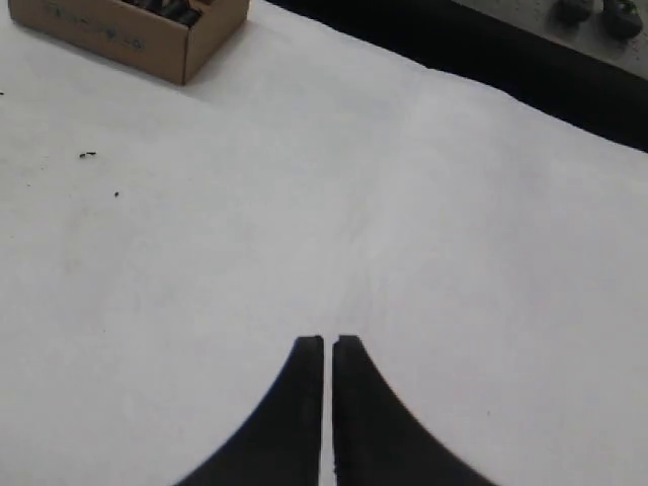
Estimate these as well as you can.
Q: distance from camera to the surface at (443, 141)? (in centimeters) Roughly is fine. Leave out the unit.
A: 41
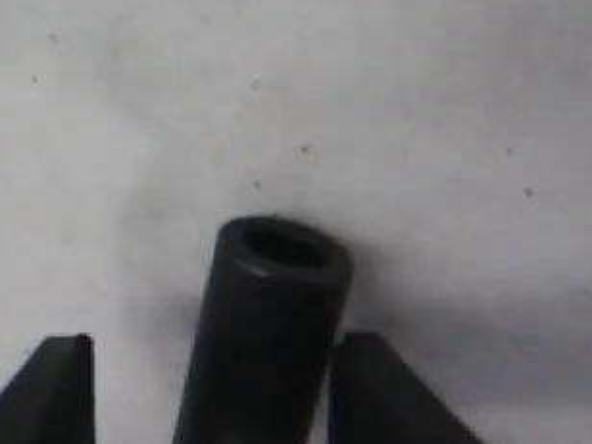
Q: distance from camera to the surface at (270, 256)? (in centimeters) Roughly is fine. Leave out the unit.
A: 12
